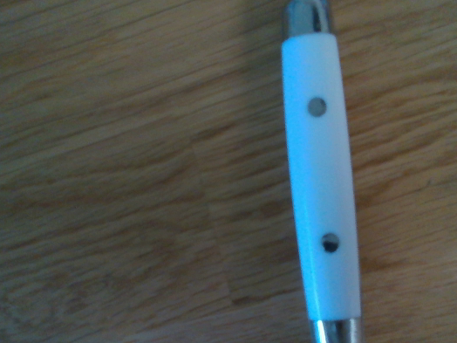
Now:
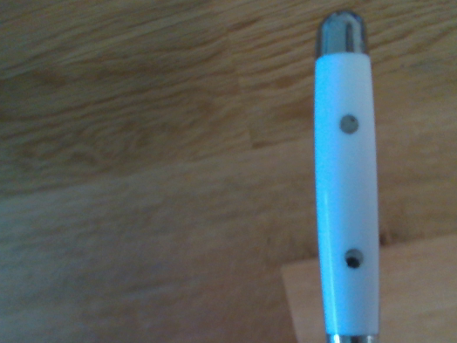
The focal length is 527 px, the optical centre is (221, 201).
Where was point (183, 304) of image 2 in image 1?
out of view
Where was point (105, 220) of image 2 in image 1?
out of view
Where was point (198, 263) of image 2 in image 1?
out of view
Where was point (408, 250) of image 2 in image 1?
out of view
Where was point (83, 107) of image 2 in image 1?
out of view
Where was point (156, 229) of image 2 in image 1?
out of view
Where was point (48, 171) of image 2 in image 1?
out of view
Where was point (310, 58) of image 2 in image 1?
hidden
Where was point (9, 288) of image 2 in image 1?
out of view
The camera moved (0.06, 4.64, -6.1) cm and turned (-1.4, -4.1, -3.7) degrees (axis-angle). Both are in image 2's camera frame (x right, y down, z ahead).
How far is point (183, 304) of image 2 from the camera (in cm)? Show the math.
Same point in image 1: out of view, so can't triangulate
Estimated depth ≈ 21.7 cm
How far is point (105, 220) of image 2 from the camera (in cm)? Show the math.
Same point in image 1: out of view, so can't triangulate
Estimated depth ≈ 21.9 cm
